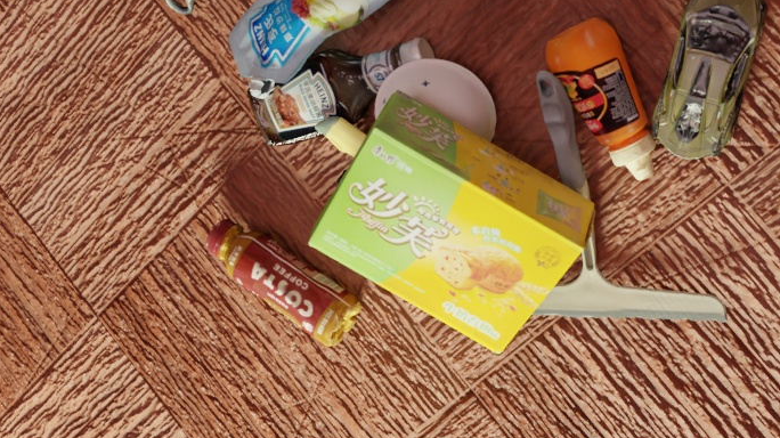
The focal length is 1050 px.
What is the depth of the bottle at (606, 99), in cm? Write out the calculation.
Edge pixels: (570, 27), (646, 178)
Actual size ≈ 15.0 cm
Apparent size = √((646 - 570)² + (178 - 27)²) = 169 px
Depth = focal length · actual size / apparent size = 1050 · 15.0 / 169 = 93.2 cm
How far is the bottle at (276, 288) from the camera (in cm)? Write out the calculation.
Edge pixels: (211, 229), (350, 329)
Actual size ≈ 17.8 cm
Apparent size = √((350 - 211)² + (329 - 229)²) = 171 px
Depth = focal length · actual size / apparent size = 1050 · 17.8 / 171 = 109.3 cm
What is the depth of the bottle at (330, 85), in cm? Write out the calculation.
Edge pixels: (255, 118), (434, 51)
Actual size ≈ 18.9 cm
Apparent size = √((434 - 255)² + (118 - 51)²) = 191 px
Depth = focal length · actual size / apparent size = 1050 · 18.9 / 191 = 103.9 cm
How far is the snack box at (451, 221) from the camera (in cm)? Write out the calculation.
Edge pixels: (350, 164), (557, 283)
Actual size ≈ 21.3 cm
Apparent size = √((557 - 350)² + (283 - 164)²) = 239 px
Depth = focal length · actual size / apparent size = 1050 · 21.3 / 239 = 93.6 cm
